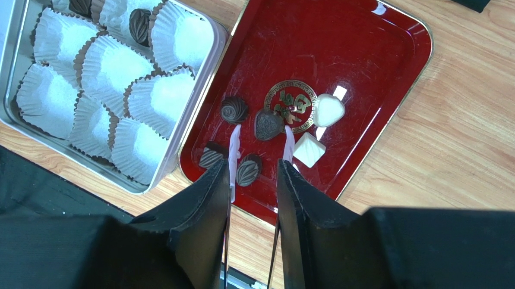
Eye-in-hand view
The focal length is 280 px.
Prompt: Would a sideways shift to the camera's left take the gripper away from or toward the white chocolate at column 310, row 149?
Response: Away from

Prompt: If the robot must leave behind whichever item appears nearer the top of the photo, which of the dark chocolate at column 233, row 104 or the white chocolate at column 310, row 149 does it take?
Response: The white chocolate

